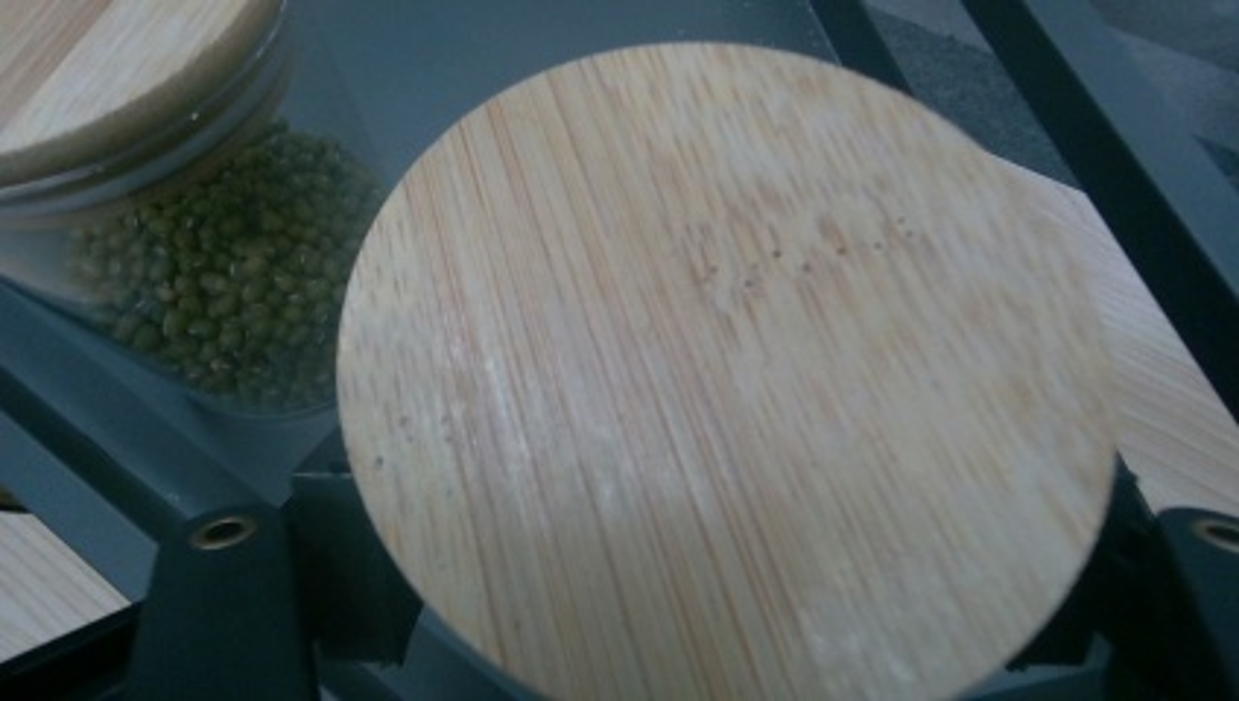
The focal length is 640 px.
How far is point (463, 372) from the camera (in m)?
0.064
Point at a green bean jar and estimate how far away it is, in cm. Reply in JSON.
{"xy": [191, 197], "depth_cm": 9.1}
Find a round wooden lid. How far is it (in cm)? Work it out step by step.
Pixel: (726, 366)
Endpoints: (340, 370), (1106, 370)
Apparent span = 1106 − 340 = 766 px
Actual span ≈ 7.6 cm
Distance = focal length × actual span ÷ apparent span = 640 × 7.6 ÷ 766 = 6.3 cm
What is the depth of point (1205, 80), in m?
1.155
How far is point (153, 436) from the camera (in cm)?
14.3
